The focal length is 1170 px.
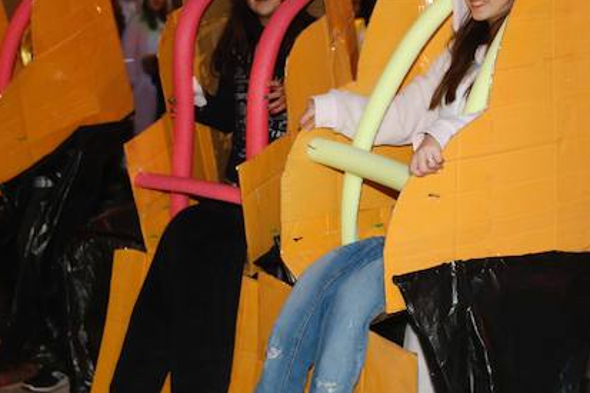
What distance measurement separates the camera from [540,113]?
311cm

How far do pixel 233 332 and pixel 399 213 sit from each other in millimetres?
926

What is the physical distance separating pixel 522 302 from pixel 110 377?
5.16 ft

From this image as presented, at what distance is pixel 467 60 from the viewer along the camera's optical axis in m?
3.39

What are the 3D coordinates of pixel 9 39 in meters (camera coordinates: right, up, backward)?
(-1.11, 0.62, -4.70)

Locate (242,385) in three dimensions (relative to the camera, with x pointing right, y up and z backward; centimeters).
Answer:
(-16, -59, -377)

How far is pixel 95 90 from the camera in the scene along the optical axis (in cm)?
455

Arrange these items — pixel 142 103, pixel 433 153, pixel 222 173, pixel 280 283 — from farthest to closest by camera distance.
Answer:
pixel 142 103, pixel 222 173, pixel 280 283, pixel 433 153

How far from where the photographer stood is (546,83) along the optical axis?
10.1 ft

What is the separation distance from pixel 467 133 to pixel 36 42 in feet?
6.22

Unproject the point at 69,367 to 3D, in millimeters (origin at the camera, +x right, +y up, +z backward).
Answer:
(-834, -635, -4527)

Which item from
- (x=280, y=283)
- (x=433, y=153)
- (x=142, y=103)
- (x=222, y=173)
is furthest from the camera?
(x=142, y=103)

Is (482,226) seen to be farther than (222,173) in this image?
No

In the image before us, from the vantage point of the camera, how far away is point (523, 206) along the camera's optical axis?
3.18 meters

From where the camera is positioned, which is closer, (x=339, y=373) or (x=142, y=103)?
(x=339, y=373)

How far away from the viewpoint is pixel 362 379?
3266 mm

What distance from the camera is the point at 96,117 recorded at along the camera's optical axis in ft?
15.0

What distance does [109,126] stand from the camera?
4645 millimetres

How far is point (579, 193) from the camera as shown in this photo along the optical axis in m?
3.27

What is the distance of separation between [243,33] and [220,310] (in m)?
1.04

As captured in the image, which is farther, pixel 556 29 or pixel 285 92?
pixel 285 92

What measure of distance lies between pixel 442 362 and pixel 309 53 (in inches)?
45.2

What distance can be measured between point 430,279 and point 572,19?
79 cm
